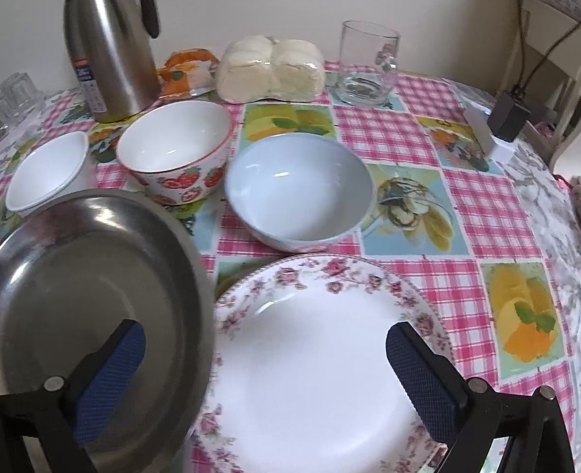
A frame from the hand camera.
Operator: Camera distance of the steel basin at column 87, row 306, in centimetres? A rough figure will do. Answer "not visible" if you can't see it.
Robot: 18
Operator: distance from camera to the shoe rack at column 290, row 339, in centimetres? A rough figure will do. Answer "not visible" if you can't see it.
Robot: not visible
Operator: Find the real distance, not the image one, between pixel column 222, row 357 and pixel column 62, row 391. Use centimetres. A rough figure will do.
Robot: 13
